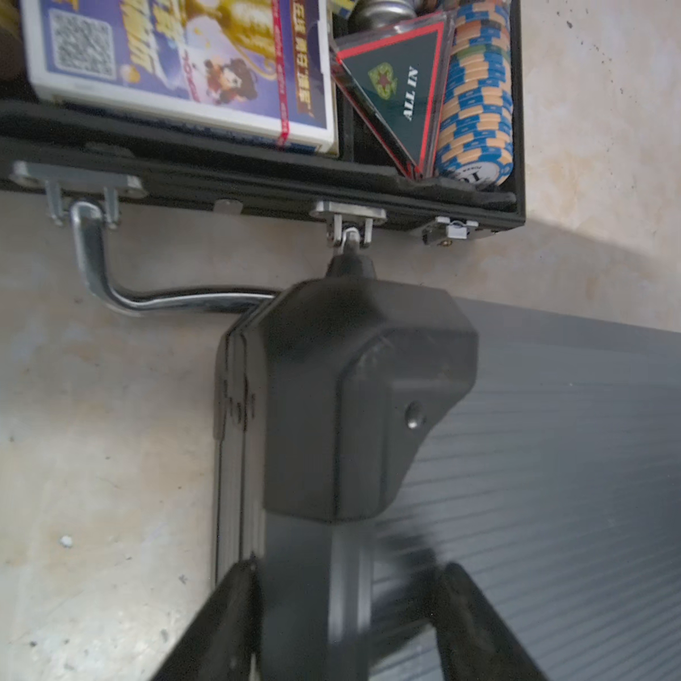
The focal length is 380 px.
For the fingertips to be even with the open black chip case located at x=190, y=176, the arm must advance 7 centimetres.
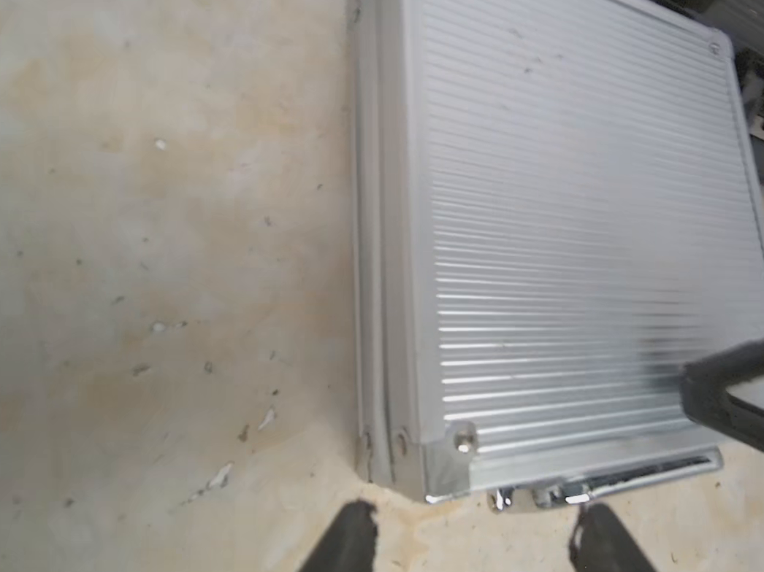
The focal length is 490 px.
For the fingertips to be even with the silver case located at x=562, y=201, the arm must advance 12 centimetres.
